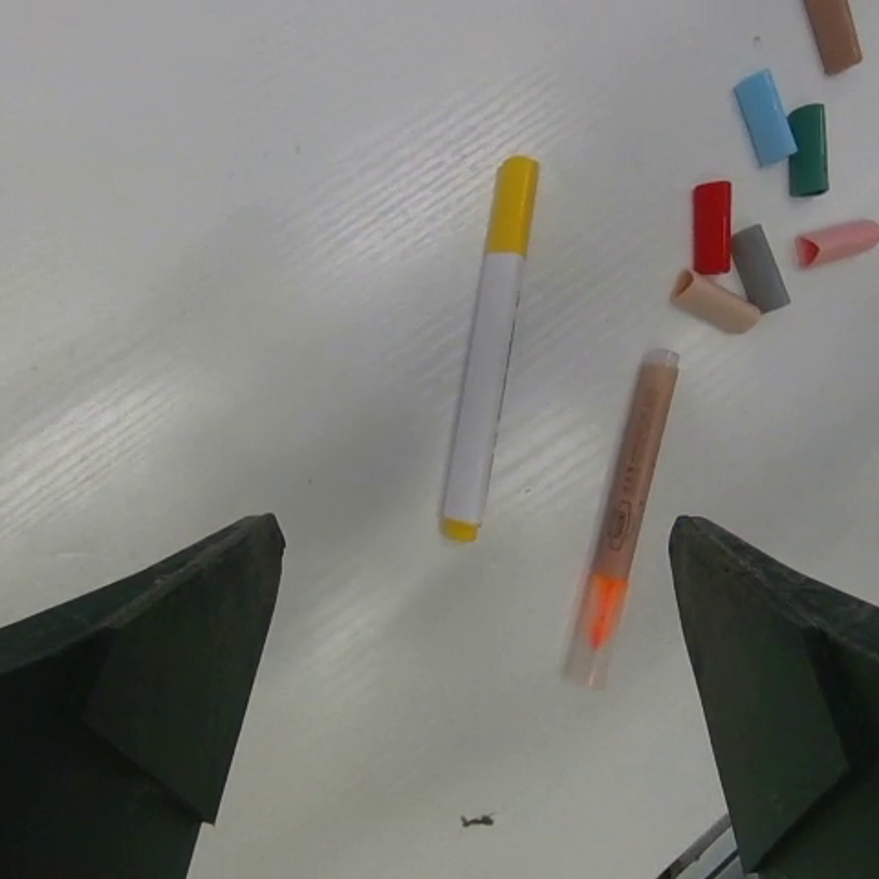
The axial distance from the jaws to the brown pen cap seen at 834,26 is 0.194 m.
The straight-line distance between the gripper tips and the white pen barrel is 0.087 m.
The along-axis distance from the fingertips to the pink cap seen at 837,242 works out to 0.141 m.
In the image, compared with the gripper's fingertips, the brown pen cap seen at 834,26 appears higher.
